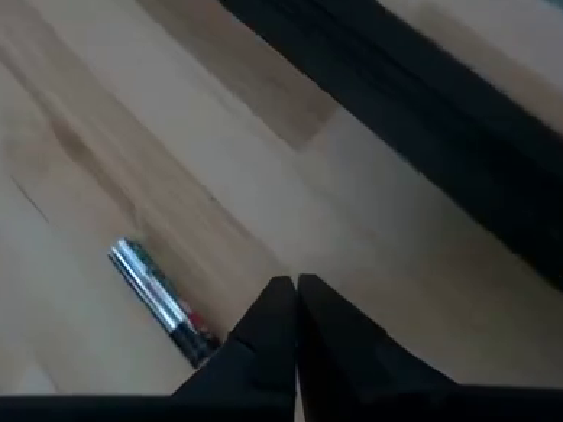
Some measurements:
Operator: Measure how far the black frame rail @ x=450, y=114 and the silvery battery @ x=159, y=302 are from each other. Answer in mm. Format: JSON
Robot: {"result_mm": 92}
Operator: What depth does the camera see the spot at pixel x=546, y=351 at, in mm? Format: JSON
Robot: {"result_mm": 104}
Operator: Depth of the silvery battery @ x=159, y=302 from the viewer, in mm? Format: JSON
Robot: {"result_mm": 136}
